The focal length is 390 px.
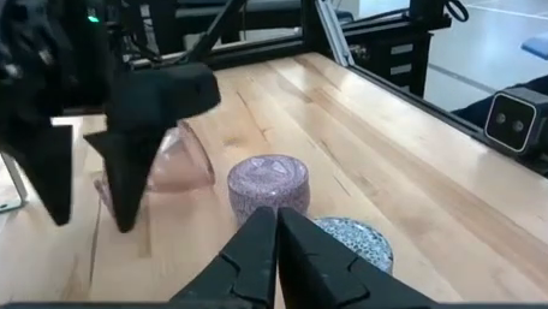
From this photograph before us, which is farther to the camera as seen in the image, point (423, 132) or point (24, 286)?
point (423, 132)

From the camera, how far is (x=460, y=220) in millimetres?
295

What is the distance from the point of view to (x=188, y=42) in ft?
3.139

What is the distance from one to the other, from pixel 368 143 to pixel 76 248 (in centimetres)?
29.0

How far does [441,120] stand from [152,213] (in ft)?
1.043

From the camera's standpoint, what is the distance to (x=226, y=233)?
11.83 inches

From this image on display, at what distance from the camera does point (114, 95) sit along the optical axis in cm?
20.7

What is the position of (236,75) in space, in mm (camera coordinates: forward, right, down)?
(649, -65, -133)

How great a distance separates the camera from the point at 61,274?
0.893 ft

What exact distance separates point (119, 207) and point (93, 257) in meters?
0.073

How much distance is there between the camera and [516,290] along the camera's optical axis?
240 millimetres

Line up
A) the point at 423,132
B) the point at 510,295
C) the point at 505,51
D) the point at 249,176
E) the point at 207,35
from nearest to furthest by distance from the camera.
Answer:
1. the point at 510,295
2. the point at 249,176
3. the point at 423,132
4. the point at 207,35
5. the point at 505,51

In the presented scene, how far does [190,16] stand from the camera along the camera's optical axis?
2.996 feet

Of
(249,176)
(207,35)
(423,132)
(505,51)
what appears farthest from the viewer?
(505,51)

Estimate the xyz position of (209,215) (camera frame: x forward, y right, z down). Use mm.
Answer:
(322, -54, 51)

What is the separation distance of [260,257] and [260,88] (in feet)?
1.707

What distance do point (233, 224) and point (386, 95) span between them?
29.9 cm

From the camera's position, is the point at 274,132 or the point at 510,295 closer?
the point at 510,295

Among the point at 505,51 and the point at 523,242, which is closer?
the point at 523,242

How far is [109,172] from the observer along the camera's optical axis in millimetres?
237

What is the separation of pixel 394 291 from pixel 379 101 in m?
0.459

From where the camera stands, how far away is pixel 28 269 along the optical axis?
27.8 cm

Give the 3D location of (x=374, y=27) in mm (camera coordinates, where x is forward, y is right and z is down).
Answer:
(775, 193, -248)
